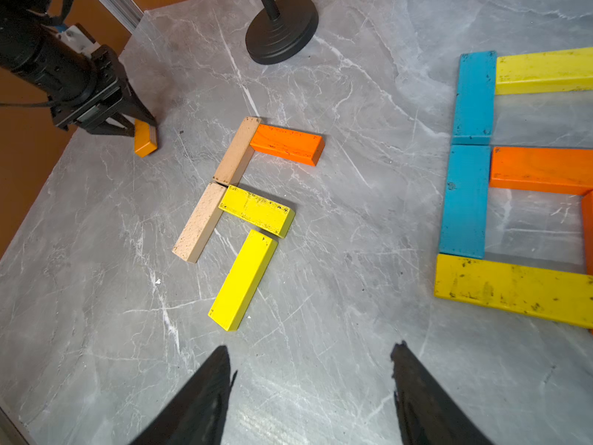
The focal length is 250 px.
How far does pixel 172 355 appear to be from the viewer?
0.274m

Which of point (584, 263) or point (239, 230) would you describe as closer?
point (584, 263)

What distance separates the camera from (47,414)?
1.041 ft

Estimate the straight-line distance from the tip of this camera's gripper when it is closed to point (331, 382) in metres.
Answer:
0.132

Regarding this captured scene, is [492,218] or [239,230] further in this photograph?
[239,230]

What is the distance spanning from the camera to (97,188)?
442 mm

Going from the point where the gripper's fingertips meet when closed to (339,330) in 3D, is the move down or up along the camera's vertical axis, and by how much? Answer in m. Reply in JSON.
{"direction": "down", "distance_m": 0.037}

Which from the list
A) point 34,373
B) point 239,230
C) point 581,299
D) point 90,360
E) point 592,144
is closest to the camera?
point 581,299

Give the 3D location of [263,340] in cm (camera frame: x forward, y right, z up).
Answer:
(23.9, -3.0, -10.3)

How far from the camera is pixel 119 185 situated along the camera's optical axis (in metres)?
0.418

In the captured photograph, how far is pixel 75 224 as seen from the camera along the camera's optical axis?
1.411 feet

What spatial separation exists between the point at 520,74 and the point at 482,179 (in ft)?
0.331

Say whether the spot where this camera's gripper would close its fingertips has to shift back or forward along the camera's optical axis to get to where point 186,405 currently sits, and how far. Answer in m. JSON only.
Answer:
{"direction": "back", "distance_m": 0.026}

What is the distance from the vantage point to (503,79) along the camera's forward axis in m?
0.208

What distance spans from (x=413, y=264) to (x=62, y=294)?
47.3 cm

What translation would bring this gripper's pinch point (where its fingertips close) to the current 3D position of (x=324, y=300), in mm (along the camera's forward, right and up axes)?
(131, 19, -17)

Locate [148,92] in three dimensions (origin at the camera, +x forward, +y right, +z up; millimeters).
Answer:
(482, -276, 227)

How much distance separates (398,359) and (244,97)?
14.51 inches

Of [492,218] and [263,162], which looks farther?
[263,162]

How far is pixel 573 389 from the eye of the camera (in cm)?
14.6

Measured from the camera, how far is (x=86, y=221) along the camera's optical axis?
420 mm

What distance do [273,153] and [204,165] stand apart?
0.367ft

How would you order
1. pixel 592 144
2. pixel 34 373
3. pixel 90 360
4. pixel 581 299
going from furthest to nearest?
pixel 34 373 > pixel 90 360 > pixel 592 144 > pixel 581 299

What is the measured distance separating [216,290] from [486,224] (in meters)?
0.263

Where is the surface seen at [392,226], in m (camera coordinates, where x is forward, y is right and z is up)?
(0.222, 0.088, -0.003)

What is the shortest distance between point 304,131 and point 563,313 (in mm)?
269

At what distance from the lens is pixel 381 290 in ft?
0.685
